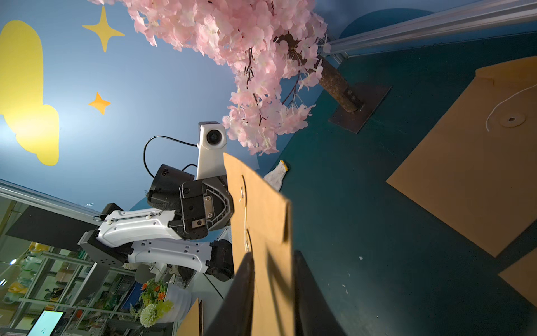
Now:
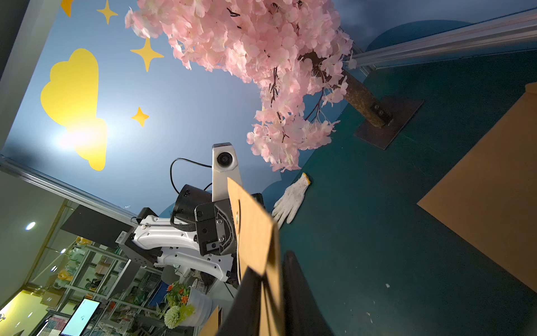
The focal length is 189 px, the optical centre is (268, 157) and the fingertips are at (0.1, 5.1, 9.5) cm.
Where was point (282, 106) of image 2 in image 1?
[259, 87]
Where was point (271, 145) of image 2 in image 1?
[248, 129]
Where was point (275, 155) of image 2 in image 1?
[253, 139]
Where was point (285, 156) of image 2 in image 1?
[263, 140]
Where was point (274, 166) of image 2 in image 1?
[252, 150]
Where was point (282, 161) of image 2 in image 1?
[259, 144]
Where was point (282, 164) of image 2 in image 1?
[259, 148]
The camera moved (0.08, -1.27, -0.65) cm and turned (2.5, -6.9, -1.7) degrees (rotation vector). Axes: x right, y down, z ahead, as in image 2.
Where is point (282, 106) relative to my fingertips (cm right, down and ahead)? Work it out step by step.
Same point in image 1: (259, 87)
Lens distortion: small, but non-square pixels can throw off triangulation
Depth by eye ~ 32.1 cm
Right of the camera ~ 2.4 cm
Down from the camera ~ -8.1 cm
From the fingertips = (right, down, depth) - fingertips = (2.4, -8.1, 32.1) - (0.1, 5.1, 9.5) = (2.3, -13.2, 22.6) cm
Between the fingers? no
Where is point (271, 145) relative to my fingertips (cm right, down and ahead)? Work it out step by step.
Same point in image 1: (248, 129)
Lens distortion: small
With the camera's turn undone = (248, 129) rotated by (-2.5, 6.9, 1.7) degrees = (272, 137)
Shift in y = 137 - 145 = -8 px, too small to triangulate
Depth by eye ~ 35.2 cm
Right of the camera ~ 0.6 cm
Down from the camera ~ -2.0 cm
From the fingertips = (right, down, depth) - fingertips = (0.6, -2.0, 35.2) - (0.1, 5.1, 9.5) = (0.5, -7.1, 25.7) cm
Between the fingers? no
